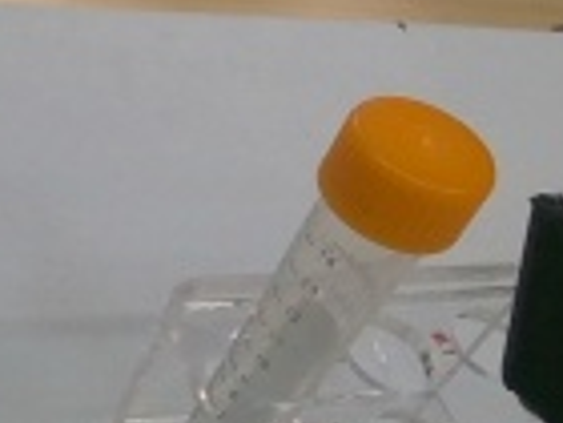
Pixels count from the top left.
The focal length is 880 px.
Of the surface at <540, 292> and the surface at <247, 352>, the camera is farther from the surface at <247, 352>.
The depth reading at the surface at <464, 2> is 0.52m.
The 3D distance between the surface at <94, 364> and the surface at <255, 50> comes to 0.18m.
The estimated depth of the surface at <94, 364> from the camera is 0.22m.
